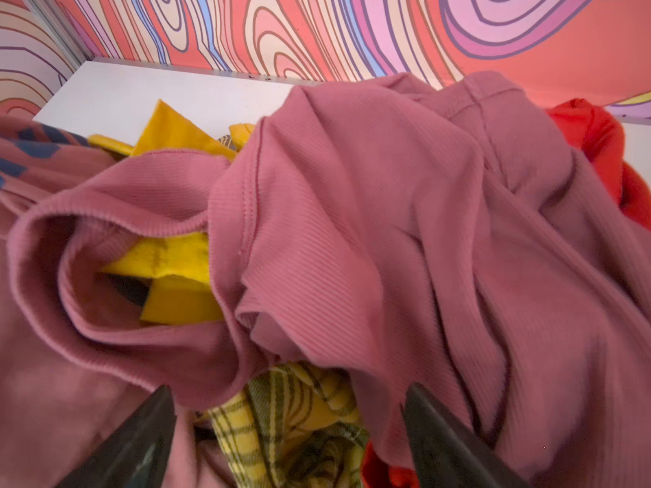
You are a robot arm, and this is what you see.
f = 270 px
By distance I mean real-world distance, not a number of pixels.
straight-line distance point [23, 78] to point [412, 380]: 79.6 centimeters
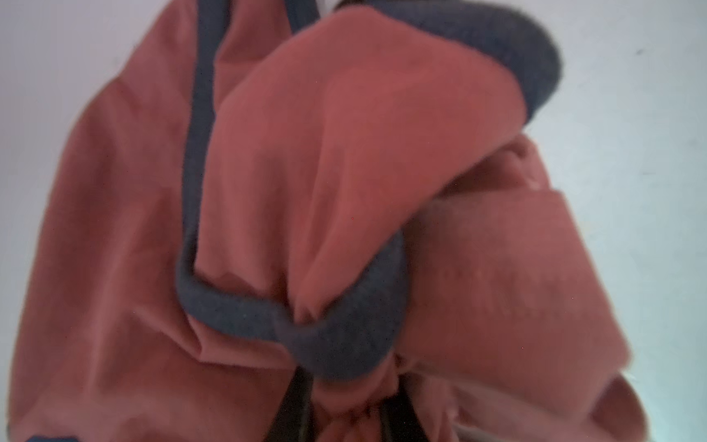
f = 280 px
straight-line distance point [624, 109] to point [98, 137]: 23.1 centimeters
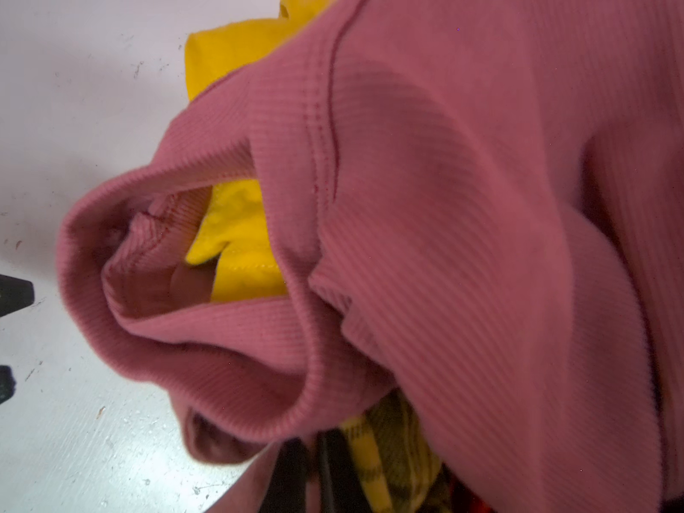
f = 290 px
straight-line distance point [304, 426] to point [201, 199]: 6.9 centimeters
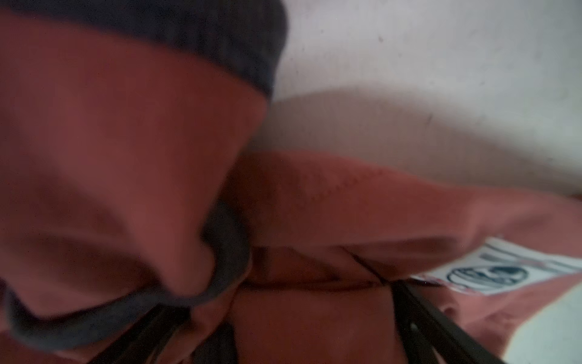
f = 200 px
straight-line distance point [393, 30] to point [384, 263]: 7.9 centimeters
